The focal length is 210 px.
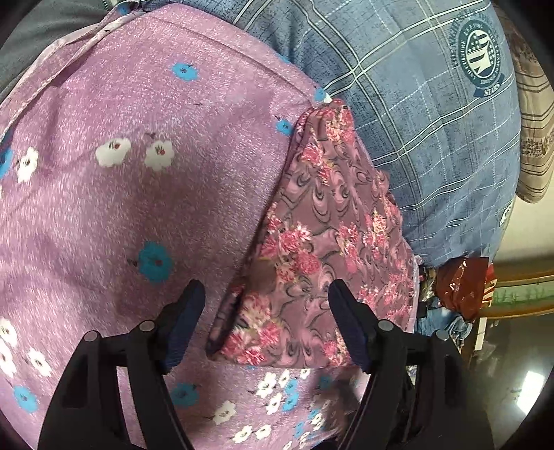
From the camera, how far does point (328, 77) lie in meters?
0.188

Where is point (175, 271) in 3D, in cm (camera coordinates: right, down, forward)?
(-5.7, 2.4, 11.4)

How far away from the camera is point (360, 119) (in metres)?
0.233

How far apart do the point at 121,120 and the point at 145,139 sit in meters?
0.022

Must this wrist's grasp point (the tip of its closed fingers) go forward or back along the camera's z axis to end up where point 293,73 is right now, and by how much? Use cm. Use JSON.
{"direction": "forward", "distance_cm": 4.3}

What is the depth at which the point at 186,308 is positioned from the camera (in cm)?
8.4

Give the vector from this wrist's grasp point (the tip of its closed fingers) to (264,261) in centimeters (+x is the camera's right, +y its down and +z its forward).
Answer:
(-0.5, -1.3, 1.7)

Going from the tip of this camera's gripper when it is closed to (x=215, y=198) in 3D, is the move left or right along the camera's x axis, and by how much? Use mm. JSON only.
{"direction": "left", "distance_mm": 37}

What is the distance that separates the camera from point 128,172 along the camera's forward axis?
0.318ft

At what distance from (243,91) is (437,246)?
2.128ft

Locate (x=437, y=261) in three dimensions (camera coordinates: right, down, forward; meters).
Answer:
(0.576, 0.108, 0.571)

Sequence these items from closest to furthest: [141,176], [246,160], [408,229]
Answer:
[141,176]
[246,160]
[408,229]

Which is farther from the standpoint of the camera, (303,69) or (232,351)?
(303,69)

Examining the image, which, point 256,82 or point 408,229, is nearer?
point 256,82

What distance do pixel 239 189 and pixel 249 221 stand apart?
0.078 ft

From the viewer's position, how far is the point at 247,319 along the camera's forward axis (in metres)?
0.129

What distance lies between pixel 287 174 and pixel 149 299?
0.451 feet

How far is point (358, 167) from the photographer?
239 mm

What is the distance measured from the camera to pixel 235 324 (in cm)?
12.3

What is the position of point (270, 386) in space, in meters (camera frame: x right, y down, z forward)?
(-0.001, 0.144, 0.157)

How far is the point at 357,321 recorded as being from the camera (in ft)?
0.249

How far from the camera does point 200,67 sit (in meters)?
0.123

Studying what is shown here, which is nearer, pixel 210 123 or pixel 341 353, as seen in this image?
pixel 210 123

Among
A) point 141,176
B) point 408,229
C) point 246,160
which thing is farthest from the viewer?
point 408,229

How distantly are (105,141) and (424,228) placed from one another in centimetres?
58.7

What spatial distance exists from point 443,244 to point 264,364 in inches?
24.81

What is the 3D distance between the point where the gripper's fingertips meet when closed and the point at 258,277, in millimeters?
14
